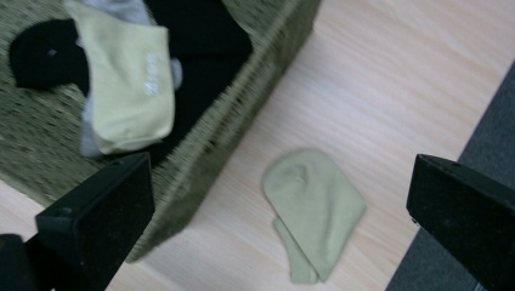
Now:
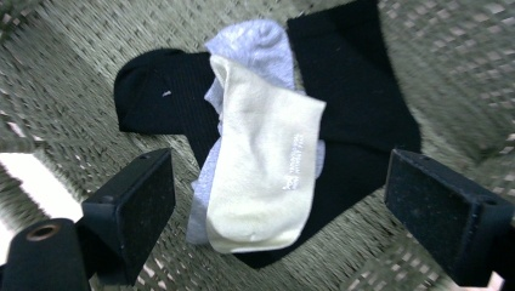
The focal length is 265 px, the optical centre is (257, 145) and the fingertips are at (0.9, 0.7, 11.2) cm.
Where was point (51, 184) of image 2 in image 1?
out of view
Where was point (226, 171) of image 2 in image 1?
[99, 89]
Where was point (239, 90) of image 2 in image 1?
[89, 22]
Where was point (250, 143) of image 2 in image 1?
[110, 62]
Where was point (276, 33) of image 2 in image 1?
out of view
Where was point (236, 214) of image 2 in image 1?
[114, 121]
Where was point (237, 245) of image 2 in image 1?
[119, 144]
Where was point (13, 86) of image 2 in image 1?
out of view
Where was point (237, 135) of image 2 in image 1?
[97, 57]
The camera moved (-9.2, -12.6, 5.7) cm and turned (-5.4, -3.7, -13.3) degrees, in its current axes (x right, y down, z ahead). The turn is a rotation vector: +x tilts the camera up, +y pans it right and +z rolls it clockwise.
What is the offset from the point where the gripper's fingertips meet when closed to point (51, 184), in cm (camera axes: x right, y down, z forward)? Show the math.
Match in image 1: out of view, so can't triangulate
Depth by eye ≈ 15.8 cm
Right of the camera = (x - centre x) * depth / focal length = (51 - 257) * 15.8 / 265 = -12.3 cm
Down from the camera = (y - centre y) * depth / focal length = (184 - 145) * 15.8 / 265 = 2.3 cm
Offset = (right, down, depth) - fingertips = (-12.3, 2.3, 15.8) - (0.9, 0.7, 11.2) = (-13.2, 1.6, 4.6) cm
Is that point where the fingertips would close? no
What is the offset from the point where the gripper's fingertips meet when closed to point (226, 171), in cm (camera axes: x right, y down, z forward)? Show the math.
Match in image 1: (99, 89)
Lens distortion: small
Without the rotation = (99, 89) rotated by (5.4, 3.7, 13.3) degrees = (137, 32)
Parallax in y = 32 - 171 = -139 px
Pixels from centre = 32 - 145 = -113 px
Depth = (focal length * move down - pixels from centre * move ahead) / parallax = (265 * (-12.6) - (-113) * 5.7) / (-139) = (-3339 - (-644.1)) / (-139) = -2694.9 / (-139) = 19.4 cm
Right of the camera = (x - centre x) * depth / focal length = (226 - 257) * 19.4 / 265 = -2.3 cm
Down from the camera = (y - centre y) * depth / focal length = (171 - 145) * 19.4 / 265 = 1.9 cm
Offset = (right, down, depth) - fingertips = (-2.3, 1.9, 19.4) - (0.9, 0.7, 11.2) = (-3.2, 1.2, 8.2) cm
Is that point where the fingertips would close? no
